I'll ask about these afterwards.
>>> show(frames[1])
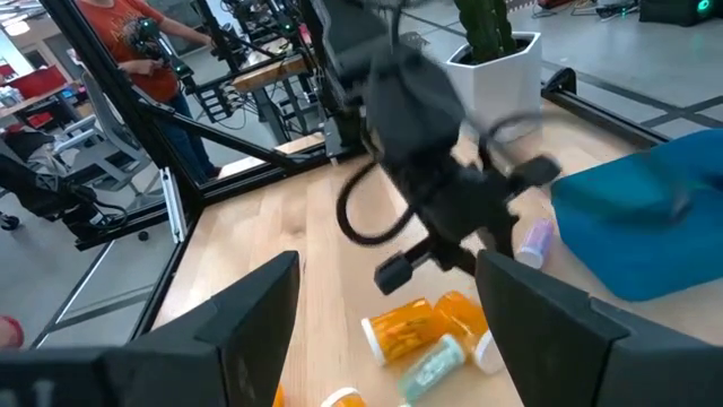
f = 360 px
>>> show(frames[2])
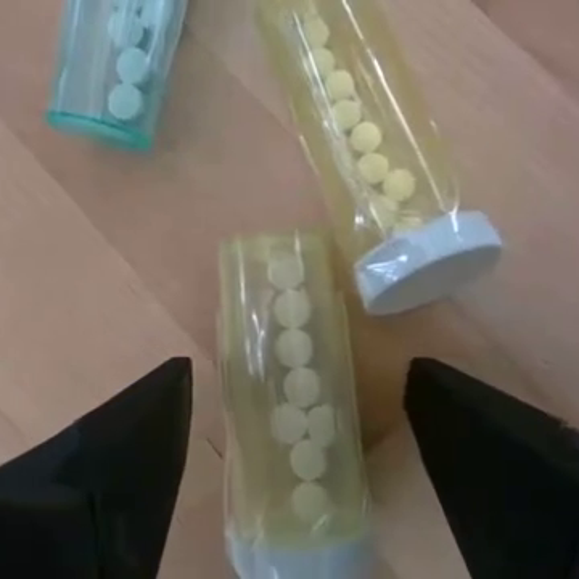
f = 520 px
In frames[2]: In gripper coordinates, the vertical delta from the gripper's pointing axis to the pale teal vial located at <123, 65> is 6.1 centimeters up.
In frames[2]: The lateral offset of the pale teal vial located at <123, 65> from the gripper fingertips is 3.9 centimeters to the left.
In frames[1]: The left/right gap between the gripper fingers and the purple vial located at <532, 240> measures 17.7 centimeters to the right.
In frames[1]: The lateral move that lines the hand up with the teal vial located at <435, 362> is 5.4 centimeters to the right.
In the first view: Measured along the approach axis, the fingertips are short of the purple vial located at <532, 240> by 26.2 centimeters.
